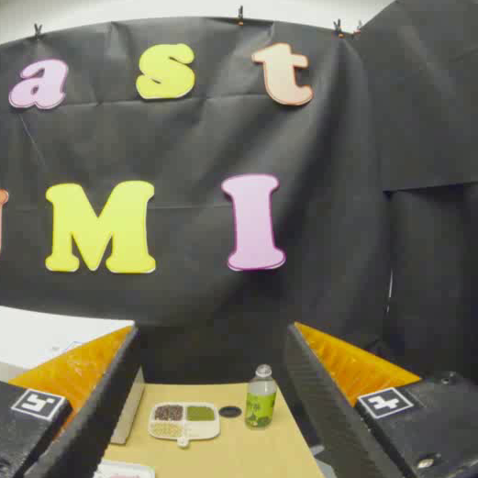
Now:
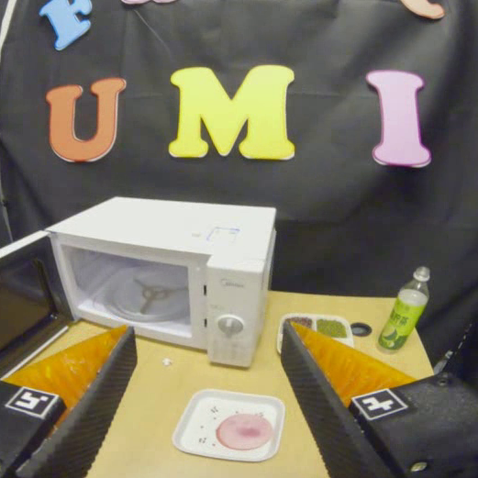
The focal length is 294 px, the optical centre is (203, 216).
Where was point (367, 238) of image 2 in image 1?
[234, 333]
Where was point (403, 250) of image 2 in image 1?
[270, 338]
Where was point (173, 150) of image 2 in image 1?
[49, 264]
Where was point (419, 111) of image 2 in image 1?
[273, 213]
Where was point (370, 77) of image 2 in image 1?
[225, 185]
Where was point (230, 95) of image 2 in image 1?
[97, 213]
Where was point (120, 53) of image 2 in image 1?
[5, 161]
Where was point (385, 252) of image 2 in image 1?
[253, 342]
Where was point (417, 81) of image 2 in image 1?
[272, 182]
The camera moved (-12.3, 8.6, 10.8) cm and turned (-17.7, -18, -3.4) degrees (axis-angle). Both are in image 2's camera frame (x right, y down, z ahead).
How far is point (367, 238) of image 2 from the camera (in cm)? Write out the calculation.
Same point in image 1: (234, 333)
Lens distortion: too large to triangulate
Estimated depth ≈ 75.5 cm
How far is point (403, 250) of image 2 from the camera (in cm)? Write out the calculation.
Same point in image 1: (270, 338)
Lens distortion: too large to triangulate
Estimated depth ≈ 72.2 cm
